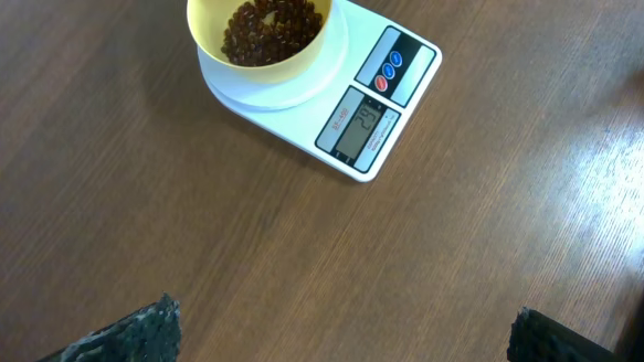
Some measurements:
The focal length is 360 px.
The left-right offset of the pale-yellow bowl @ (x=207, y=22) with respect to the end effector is 4.9 inches to the left.
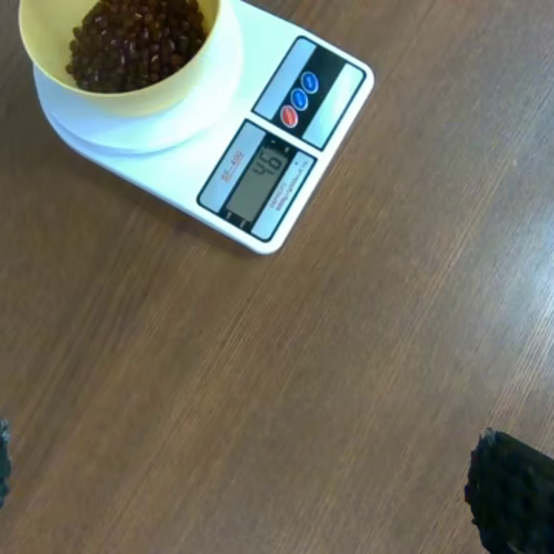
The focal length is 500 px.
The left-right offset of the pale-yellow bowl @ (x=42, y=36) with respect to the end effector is 4.9 inches to the left.
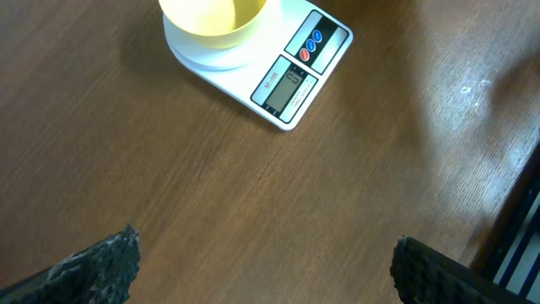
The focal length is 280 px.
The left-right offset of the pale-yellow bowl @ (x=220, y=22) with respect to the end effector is 2.3 inches to the left.
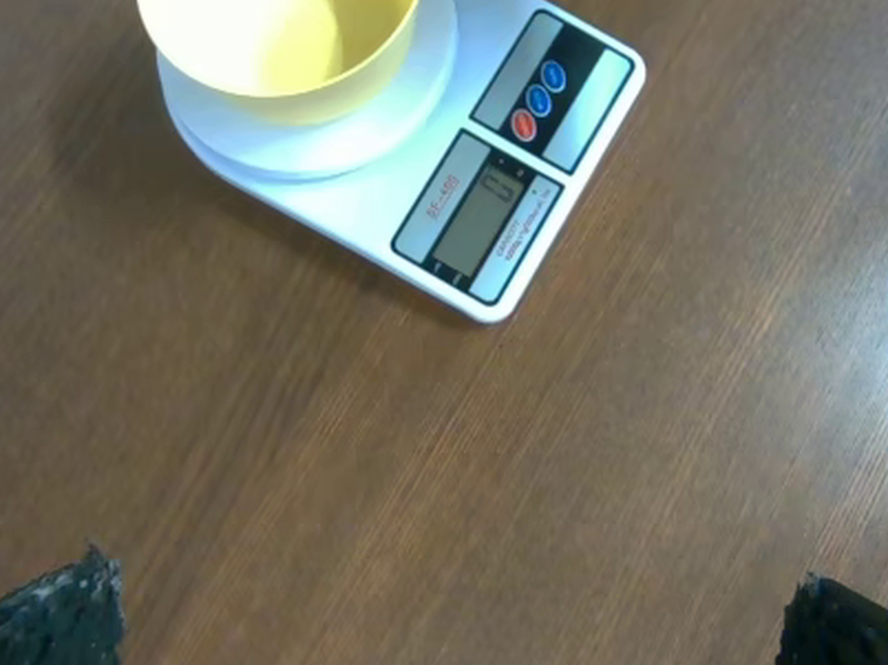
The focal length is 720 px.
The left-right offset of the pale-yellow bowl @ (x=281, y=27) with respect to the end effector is 3.3 inches to the left.
